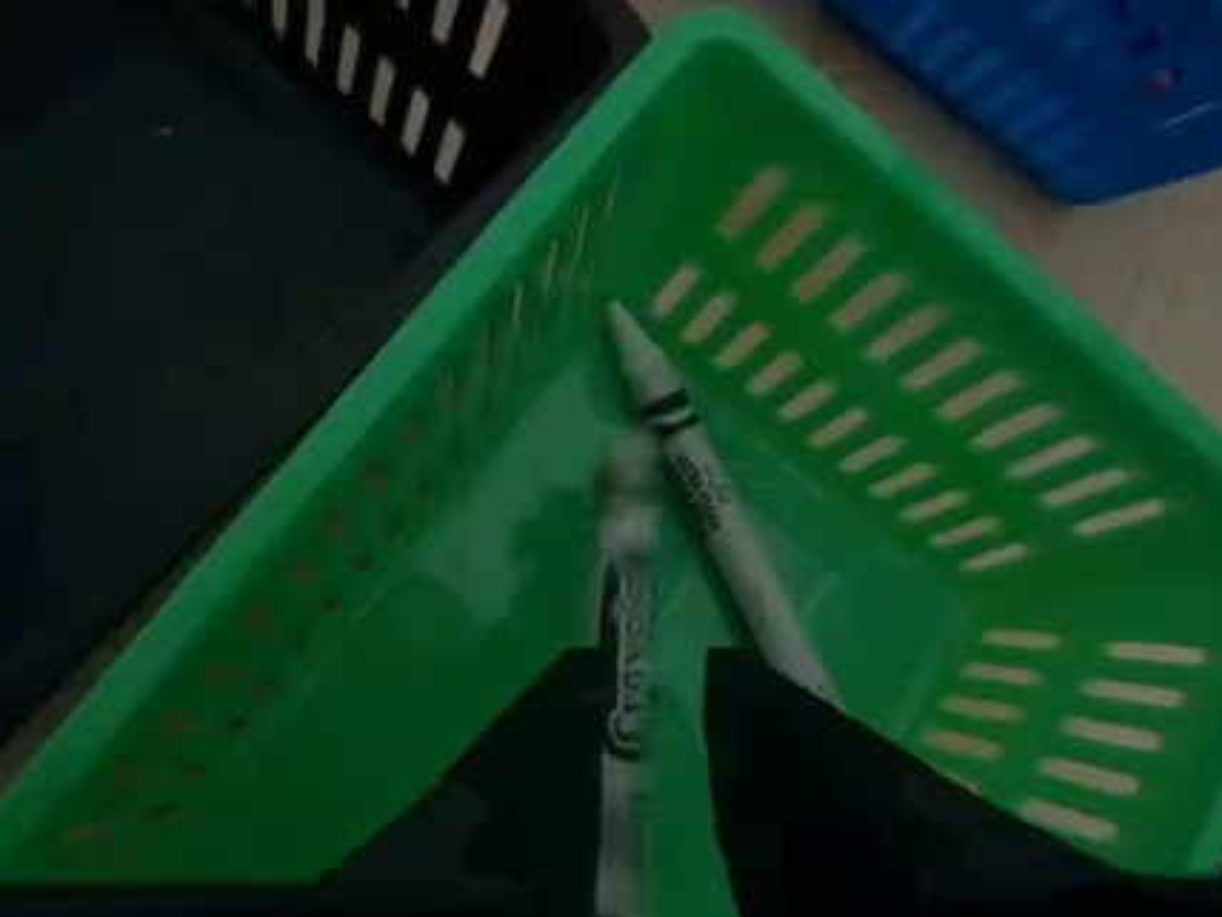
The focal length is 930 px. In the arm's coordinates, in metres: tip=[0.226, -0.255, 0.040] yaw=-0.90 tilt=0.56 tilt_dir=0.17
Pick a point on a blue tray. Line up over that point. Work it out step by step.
Blue tray: pixel (1203, 81)
Spot straight below the gripper: (563, 675)
Offset right in the image ≈ 0.089 m
Offset up in the image ≈ 0.090 m
Image right, in the arm's axes = (cos(yaw), sin(yaw)) = (cos(-0.90), sin(-0.90)) = (0.622, -0.783)
Image up, in the arm's axes = (-sin(yaw), cos(yaw)) = (0.783, 0.622)
Move = offset right × image right + offset up × image up = 0.089 × (0.622, -0.783) + 0.090 × (0.783, 0.622) = (0.126, -0.014) m
Goal = tip + move = (0.226, -0.255) + (0.126, -0.014) = (0.352, -0.269) m
Length of the move = √(0.126² + (-0.014)²) = 0.127 m
Already lined up (within 0.02 m)? 0.127 ≥ 0.02, so no
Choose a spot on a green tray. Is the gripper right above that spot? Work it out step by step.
Green tray: pixel (1000, 544)
Spot straight below the gripper: (563, 675)
Offset right in the image ≈ 0.069 m
Offset up in the image ≈ 0.022 m
Image right, in the arm's axes = (cos(yaw), sin(yaw)) = (cos(-0.90), sin(-0.90)) = (0.622, -0.783)
Image up, in the arm's axes = (-sin(yaw), cos(yaw)) = (0.783, 0.622)
Move = offset right × image right + offset up × image up = 0.069 × (0.622, -0.783) + 0.022 × (0.783, 0.622) = (0.060, -0.040) m
Goal = tip + move = (0.226, -0.255) + (0.060, -0.040) = (0.286, -0.295) m
Length of the move = √(0.060² + (-0.040)²) = 0.072 m
Lined up (within 0.02 m)? 0.072 ≥ 0.02, so no
